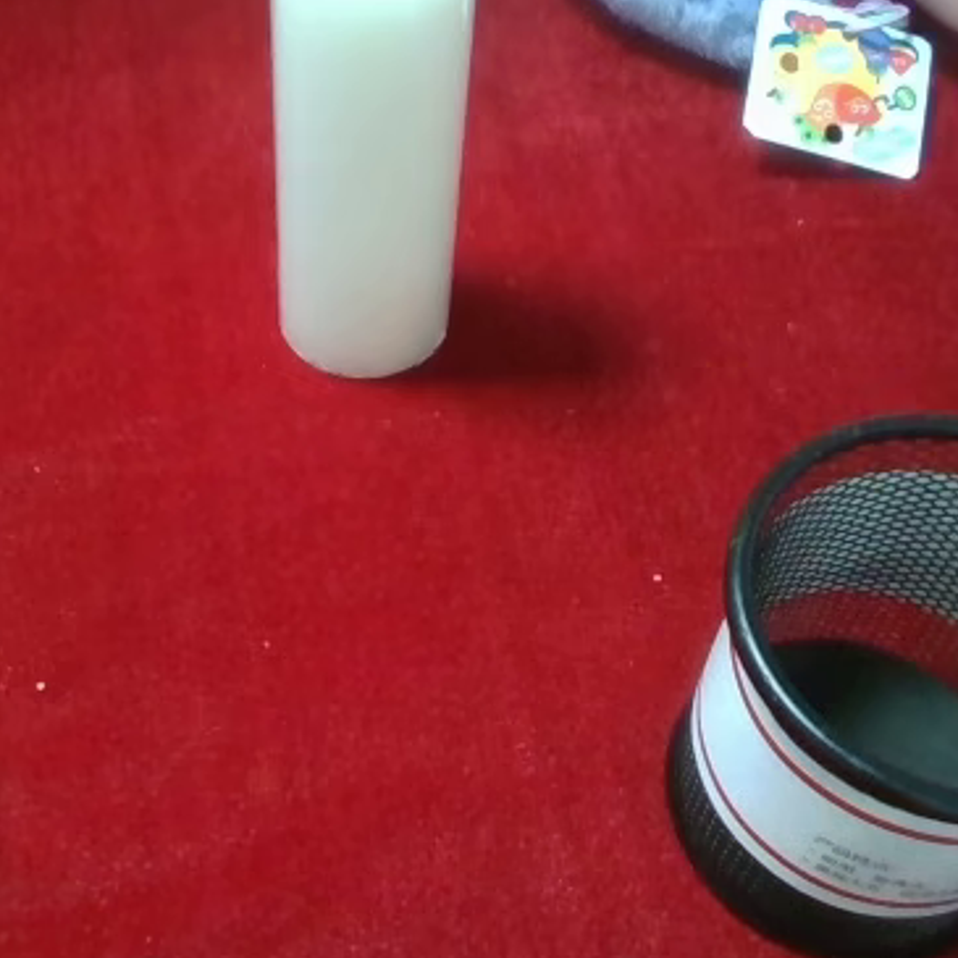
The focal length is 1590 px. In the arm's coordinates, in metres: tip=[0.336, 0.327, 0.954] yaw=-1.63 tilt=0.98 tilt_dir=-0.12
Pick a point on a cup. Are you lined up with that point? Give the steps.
Cup: at (943, 636)
Spot straight below the gripper: below the picture
Offset right in the picture ~ 0.158 m
Offset up in the picture ~ 0.136 m
Picture right, in the arm's axes = (cos(yaw), sin(yaw)) = (cos(-1.63), sin(-1.63)) = (-0.059, -0.998)
Picture up, in the arm's axes = (-sin(yaw), cos(yaw)) = (0.998, -0.059)
Move = offset right * picture right + offset up * picture up = 0.158 * (-0.059, -0.998) + 0.136 * (0.998, -0.059) = (0.126, -0.166) m
Goal = tip + move = (0.336, 0.327) + (0.126, -0.166) = (0.462, 0.161) m
Length of the move = sqrt(0.126**2 + (-0.166)**2) = 0.208 m
Lined up (within 0.02 m)? 0.208 >= 0.02, so no
